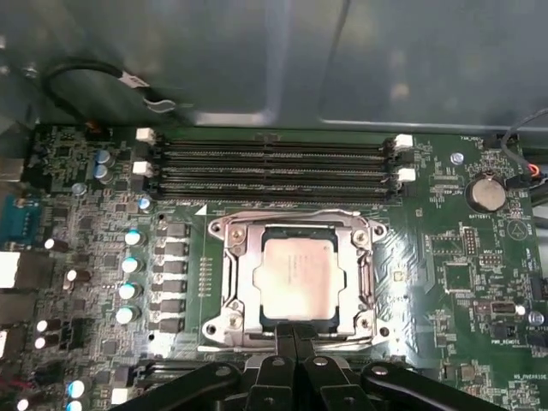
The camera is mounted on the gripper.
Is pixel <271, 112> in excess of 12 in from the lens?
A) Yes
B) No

B) No

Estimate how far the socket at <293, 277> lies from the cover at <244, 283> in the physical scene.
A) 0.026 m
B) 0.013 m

A) 0.026 m

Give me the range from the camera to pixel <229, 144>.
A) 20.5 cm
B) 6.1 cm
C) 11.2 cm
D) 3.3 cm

A) 20.5 cm

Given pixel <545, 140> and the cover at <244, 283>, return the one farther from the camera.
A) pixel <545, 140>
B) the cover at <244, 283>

A) pixel <545, 140>

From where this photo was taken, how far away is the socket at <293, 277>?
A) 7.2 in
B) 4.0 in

A) 7.2 in

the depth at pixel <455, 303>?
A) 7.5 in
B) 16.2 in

A) 7.5 in

